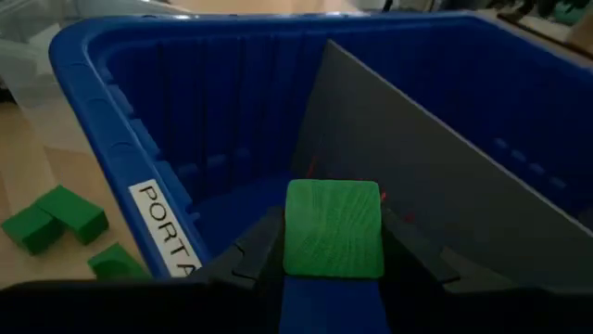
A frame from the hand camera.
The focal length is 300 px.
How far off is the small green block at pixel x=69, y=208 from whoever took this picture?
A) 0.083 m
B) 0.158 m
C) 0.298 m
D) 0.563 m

C) 0.298 m

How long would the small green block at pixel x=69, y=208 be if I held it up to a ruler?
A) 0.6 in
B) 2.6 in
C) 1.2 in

B) 2.6 in

